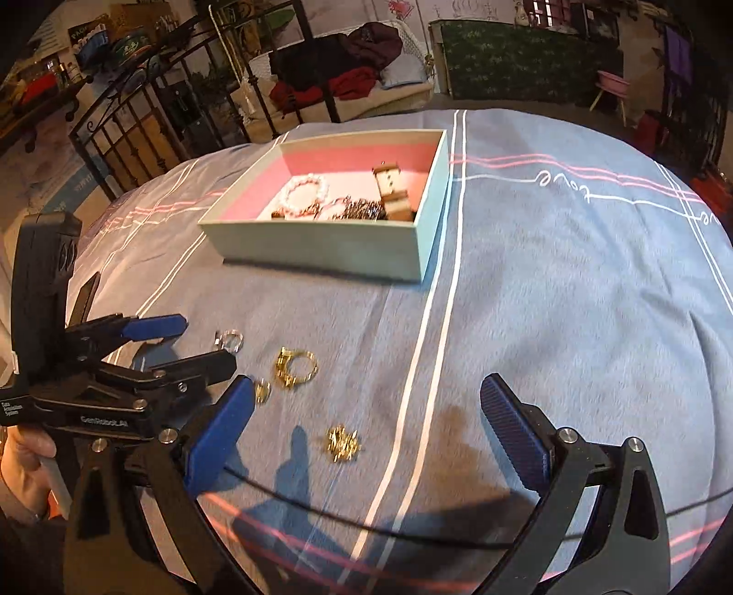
What is the distance between point (134, 346) and the small gold ornament at pixel (344, 442), measured point to point?
1) 15.7 cm
2) 10.3 cm
3) 24.0 cm
4) 36.8 cm
Answer: 3
Find the depth of the small gold ornament at pixel (344, 442).
1) 7.4 cm
2) 4.1 cm
3) 13.1 cm
Answer: 3
Please report the distance between the lens and point (506, 296).
1) 22.7 cm
2) 16.0 cm
Answer: 2
